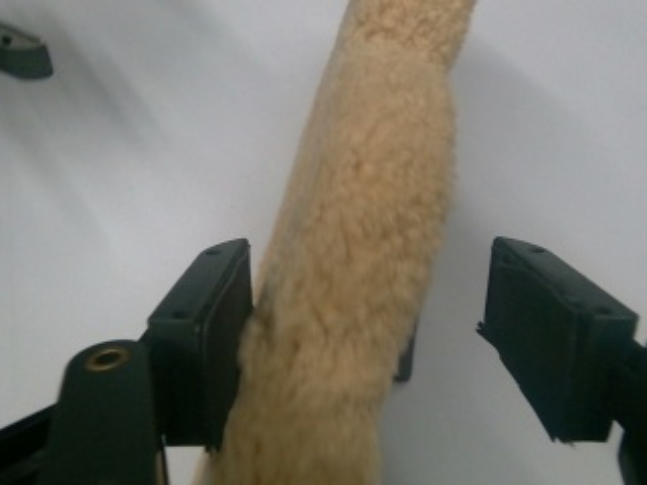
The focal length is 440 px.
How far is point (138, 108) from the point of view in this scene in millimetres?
246

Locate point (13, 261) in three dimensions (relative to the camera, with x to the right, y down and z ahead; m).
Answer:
(-0.153, 0.009, 0.219)

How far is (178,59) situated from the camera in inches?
10.11

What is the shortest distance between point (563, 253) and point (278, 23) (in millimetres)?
204

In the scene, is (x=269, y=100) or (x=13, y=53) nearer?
(x=13, y=53)

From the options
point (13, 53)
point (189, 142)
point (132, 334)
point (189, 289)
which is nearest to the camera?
point (189, 289)

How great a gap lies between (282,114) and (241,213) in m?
0.061

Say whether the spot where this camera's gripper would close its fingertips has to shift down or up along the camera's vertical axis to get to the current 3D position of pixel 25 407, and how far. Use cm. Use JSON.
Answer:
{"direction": "down", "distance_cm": 6.6}

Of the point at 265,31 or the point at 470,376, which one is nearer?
the point at 470,376

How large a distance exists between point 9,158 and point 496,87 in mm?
268

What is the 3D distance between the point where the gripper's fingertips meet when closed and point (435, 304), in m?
0.099

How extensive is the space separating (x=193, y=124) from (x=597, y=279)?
0.714 ft

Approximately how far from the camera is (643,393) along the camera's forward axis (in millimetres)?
62

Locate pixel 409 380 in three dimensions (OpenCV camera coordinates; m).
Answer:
(0.037, 0.060, 0.189)

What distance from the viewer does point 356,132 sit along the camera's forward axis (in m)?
0.089

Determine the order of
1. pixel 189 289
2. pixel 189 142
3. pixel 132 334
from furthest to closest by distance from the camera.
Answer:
pixel 189 142
pixel 132 334
pixel 189 289

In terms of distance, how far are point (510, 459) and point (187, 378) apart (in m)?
0.160

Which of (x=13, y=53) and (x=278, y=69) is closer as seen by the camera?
(x=13, y=53)

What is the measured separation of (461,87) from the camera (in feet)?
0.784

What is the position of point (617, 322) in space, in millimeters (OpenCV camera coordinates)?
(46, 12, 67)

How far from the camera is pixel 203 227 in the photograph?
8.62 inches

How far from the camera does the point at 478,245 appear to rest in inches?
8.19

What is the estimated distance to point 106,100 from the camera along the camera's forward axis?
250mm

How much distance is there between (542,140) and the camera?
0.740 ft

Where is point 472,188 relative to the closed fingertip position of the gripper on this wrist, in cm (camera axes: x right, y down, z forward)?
(6.3, -3.3, 10.6)

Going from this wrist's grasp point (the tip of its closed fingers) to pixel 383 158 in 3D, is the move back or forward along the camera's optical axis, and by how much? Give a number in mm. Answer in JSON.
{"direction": "back", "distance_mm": 25}

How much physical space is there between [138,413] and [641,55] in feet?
0.991
